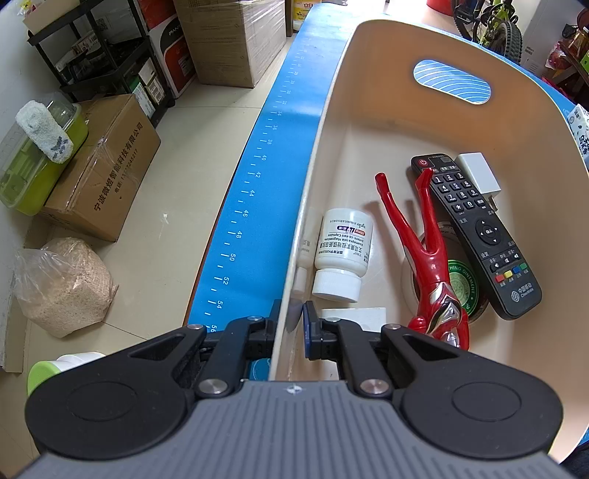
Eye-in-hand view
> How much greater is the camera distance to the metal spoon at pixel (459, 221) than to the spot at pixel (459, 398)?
not in the image
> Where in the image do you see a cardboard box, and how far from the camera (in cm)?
(99, 166), 57.1 centimetres
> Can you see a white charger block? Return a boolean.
true
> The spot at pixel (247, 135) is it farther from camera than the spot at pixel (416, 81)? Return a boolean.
true
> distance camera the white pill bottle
18.4 centimetres
